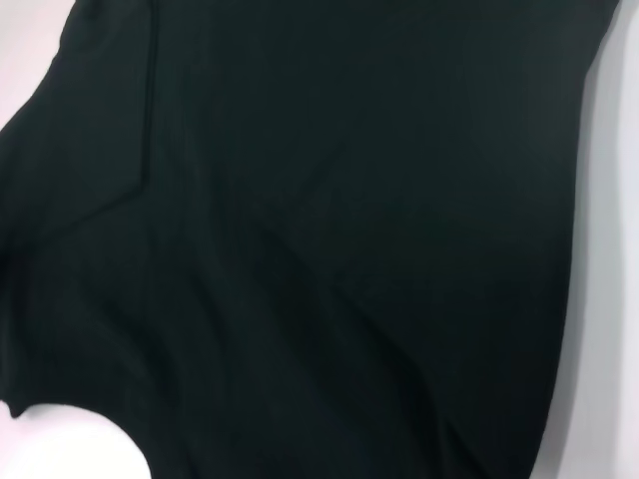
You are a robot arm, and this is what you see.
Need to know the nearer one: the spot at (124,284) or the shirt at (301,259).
The shirt at (301,259), by the look of it.

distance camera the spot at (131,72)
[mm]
The camera is 464 mm from the spot at (131,72).

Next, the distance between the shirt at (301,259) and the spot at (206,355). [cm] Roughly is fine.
Around 8 cm.

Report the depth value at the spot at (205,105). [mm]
399 mm.

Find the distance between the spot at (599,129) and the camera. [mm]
I'd say 276 mm.

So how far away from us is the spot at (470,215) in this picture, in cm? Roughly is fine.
Roughly 29 cm.

